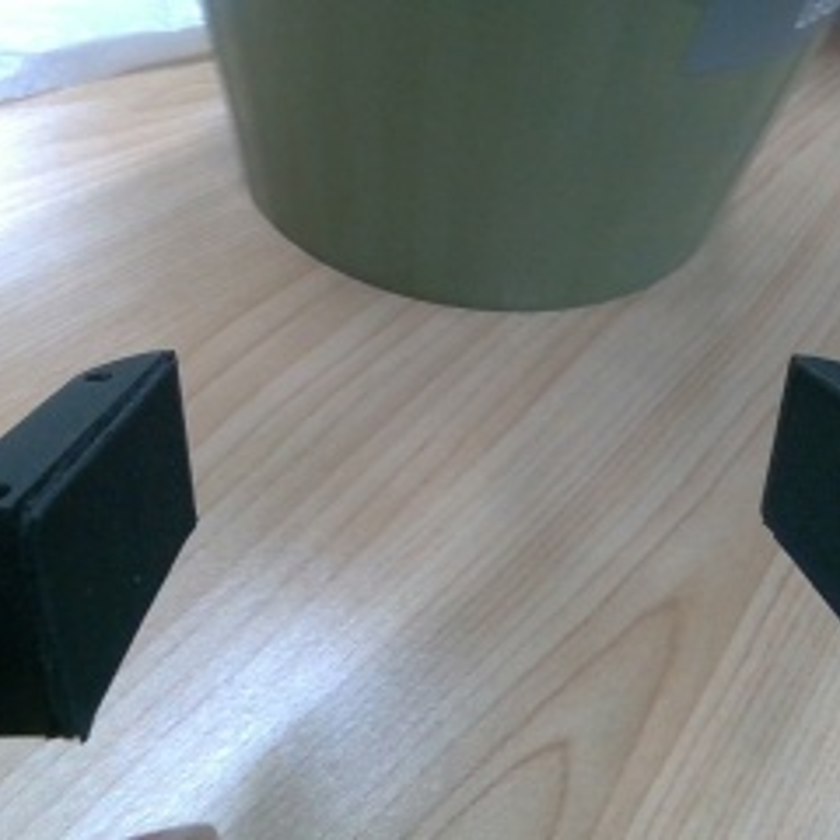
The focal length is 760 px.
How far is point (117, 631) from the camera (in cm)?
8.5
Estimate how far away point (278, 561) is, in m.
0.16
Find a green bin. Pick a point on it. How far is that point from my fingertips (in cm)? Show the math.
Where the fingertips would meet: at (470, 387), depth ≈ 10.8 cm
Green bin: at (495, 145), depth ≈ 16.9 cm
Forward = object depth - fingertip depth = 16.9 - 10.8 = 6.1 cm
Right of the fingertips ≈ 0.8 cm
Down from the fingertips ≈ -5.7 cm
Distance = sqrt(forward^2 + right^2 + down^2) = sqrt(6.1^2 + 0.8^2 + (-5.7)^2) = 8.4 cm
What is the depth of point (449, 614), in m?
0.16
